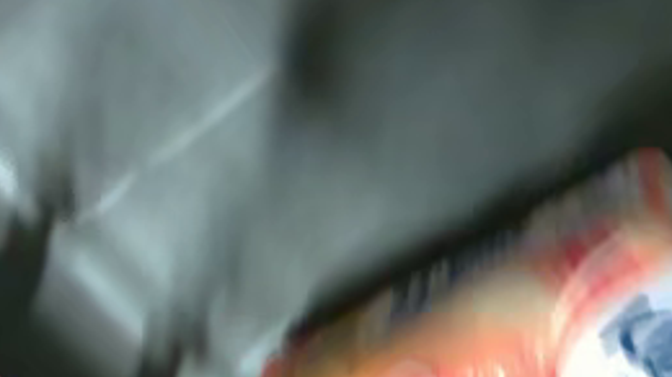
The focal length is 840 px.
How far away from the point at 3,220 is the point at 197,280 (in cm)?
3.8

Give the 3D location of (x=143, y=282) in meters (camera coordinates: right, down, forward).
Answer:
(-0.035, 0.017, 0.153)

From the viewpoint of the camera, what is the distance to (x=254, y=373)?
15.4cm

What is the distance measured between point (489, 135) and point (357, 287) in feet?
0.115

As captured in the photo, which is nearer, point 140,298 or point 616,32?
point 616,32

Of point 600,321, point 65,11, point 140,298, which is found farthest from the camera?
point 140,298

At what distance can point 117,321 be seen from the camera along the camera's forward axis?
15.7 centimetres

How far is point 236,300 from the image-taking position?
0.491 feet

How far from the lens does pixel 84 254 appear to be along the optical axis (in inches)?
6.03

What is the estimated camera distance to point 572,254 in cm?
11.0

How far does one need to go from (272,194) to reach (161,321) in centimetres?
3.6

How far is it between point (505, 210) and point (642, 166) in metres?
0.022

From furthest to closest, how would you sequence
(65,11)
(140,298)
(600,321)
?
(140,298)
(65,11)
(600,321)

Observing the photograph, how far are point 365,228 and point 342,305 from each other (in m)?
0.016

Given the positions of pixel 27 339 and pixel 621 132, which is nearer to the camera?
pixel 621 132

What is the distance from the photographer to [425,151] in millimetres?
130

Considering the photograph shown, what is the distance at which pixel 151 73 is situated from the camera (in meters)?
0.135

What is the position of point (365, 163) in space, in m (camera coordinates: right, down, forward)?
(0.005, -0.004, 0.134)

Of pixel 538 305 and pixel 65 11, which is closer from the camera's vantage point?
pixel 538 305

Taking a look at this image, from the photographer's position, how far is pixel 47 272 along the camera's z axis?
0.155 m

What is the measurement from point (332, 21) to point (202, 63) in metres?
0.022

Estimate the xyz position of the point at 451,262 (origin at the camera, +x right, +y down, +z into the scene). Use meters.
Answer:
(0.018, 0.012, 0.134)

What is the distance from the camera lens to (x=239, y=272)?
14.7 centimetres
